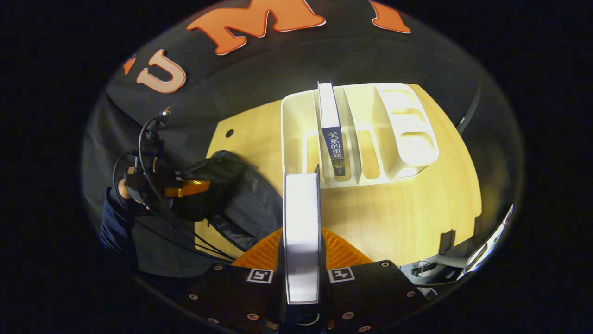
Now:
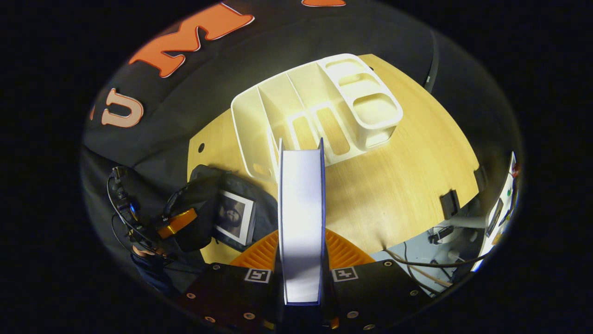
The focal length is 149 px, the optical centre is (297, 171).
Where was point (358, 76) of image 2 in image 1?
[408, 109]
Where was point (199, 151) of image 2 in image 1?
[226, 136]
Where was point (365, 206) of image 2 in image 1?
[377, 229]
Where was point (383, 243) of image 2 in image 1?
hidden
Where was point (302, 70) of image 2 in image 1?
[359, 89]
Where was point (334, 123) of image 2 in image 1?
[370, 146]
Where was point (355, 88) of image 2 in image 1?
[403, 121]
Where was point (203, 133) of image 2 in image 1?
[234, 120]
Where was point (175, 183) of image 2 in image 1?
[190, 159]
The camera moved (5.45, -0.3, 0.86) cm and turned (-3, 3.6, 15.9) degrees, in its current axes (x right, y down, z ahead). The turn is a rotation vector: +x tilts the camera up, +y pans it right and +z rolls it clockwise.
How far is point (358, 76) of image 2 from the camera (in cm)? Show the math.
Same point in image 1: (408, 109)
Lens distortion: too large to triangulate
Depth by eye ≈ 23.6 cm
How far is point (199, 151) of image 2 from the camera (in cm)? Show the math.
Same point in image 1: (226, 136)
Lens distortion: too large to triangulate
Depth by eye ≈ 62.5 cm
